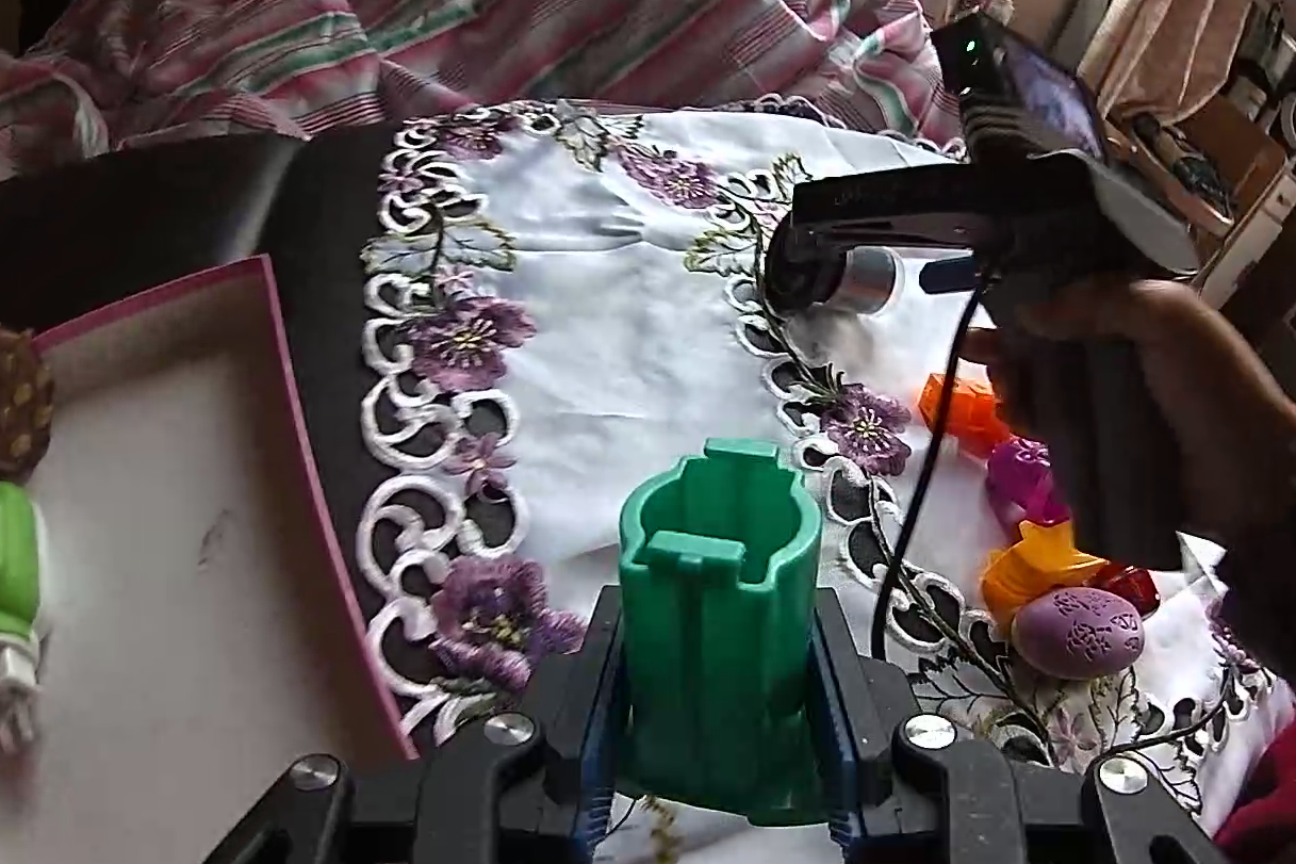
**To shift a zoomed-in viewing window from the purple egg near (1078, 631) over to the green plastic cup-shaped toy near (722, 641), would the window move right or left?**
Left.

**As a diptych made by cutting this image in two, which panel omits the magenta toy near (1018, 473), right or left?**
Left.

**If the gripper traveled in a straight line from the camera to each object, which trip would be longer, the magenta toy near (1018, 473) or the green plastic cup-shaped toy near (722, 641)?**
The magenta toy.

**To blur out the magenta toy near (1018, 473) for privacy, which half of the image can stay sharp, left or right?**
Left.

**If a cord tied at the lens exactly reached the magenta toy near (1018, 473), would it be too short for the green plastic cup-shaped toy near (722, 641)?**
No.

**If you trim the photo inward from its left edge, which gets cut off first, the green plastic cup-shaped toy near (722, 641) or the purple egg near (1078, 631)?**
The green plastic cup-shaped toy.

